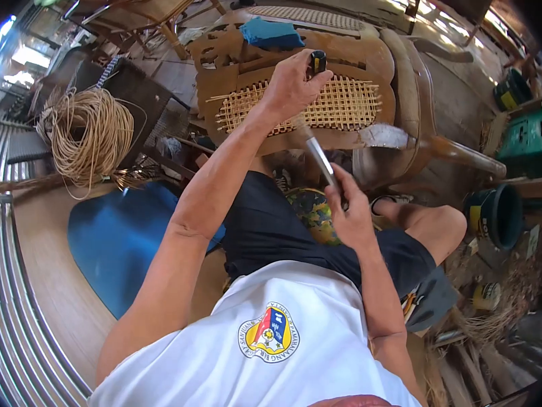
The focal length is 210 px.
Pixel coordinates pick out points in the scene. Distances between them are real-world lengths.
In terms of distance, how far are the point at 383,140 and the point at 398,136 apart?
0.046m

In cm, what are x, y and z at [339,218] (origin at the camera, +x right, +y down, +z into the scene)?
(10.9, 2.3, 32.0)

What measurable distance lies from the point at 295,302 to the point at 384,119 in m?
0.421

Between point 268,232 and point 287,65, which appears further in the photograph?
point 268,232

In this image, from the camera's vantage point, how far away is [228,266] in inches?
20.62

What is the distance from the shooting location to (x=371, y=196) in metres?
0.784

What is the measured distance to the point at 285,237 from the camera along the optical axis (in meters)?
0.481

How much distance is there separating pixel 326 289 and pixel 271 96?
314 millimetres

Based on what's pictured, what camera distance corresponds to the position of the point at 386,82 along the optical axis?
14.82 inches

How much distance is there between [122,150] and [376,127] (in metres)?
0.687

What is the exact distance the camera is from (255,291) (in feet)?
1.029

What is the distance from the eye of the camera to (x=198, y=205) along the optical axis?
0.287 m

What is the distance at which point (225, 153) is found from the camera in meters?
0.290

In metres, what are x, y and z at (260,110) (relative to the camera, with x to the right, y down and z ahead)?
(-0.014, -0.136, 0.284)

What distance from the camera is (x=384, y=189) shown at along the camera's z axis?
0.764m

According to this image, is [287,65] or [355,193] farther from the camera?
[355,193]

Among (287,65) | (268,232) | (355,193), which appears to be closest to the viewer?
(287,65)

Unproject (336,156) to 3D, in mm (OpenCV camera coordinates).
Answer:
(294, -213, 890)

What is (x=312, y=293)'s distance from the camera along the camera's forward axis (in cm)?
29.2

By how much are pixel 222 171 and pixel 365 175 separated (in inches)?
21.37

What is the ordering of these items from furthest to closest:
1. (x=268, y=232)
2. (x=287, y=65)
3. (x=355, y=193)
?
1. (x=268, y=232)
2. (x=355, y=193)
3. (x=287, y=65)

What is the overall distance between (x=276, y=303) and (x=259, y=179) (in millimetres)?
335
